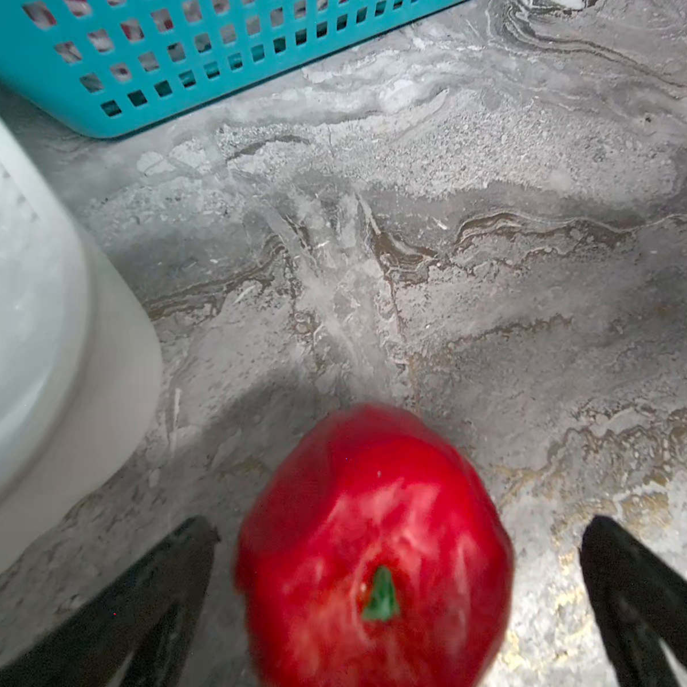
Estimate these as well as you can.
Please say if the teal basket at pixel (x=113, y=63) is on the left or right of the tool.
left
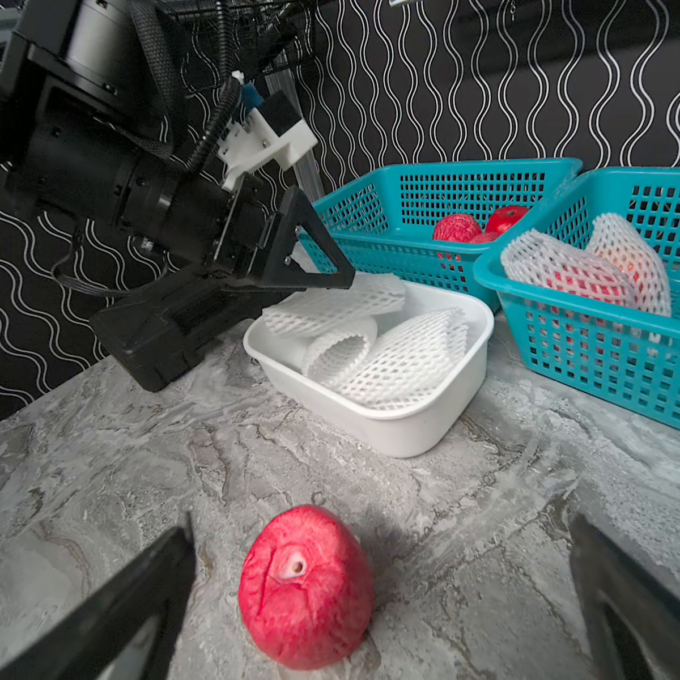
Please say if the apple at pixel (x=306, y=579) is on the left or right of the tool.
left
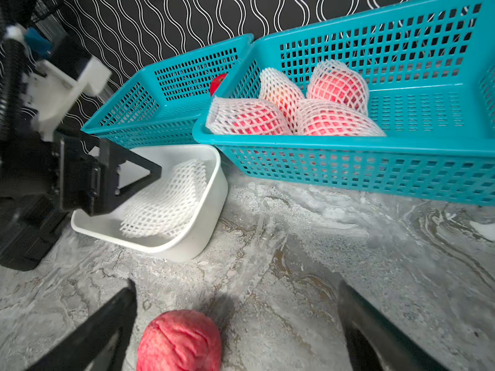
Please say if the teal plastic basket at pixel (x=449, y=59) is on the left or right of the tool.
right
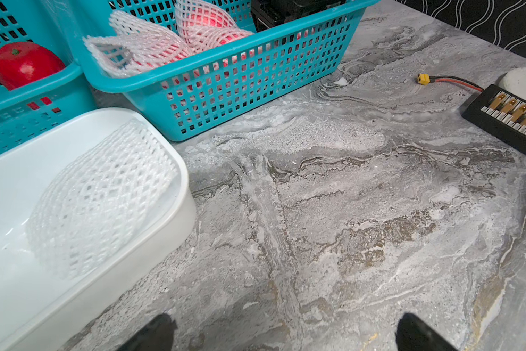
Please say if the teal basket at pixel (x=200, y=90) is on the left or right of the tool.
left
